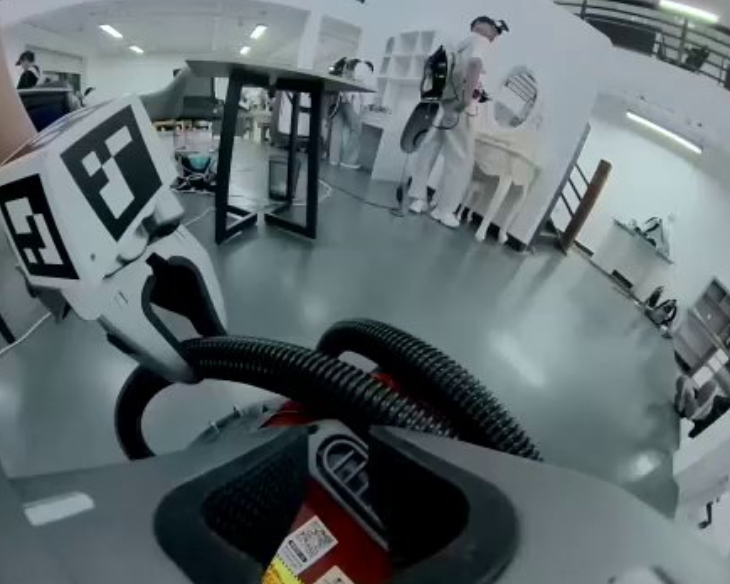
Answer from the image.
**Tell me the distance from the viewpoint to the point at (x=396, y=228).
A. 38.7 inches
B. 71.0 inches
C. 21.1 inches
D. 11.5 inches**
B.

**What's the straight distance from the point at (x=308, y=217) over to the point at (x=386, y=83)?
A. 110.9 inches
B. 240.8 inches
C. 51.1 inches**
A.

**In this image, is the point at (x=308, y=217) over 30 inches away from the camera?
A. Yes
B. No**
A.

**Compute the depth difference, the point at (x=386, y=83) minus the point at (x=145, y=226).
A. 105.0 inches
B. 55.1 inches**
A.

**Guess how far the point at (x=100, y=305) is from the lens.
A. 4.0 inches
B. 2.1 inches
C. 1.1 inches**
A.

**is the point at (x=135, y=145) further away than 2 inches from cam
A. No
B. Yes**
B.

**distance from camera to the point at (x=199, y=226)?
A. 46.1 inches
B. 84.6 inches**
A.

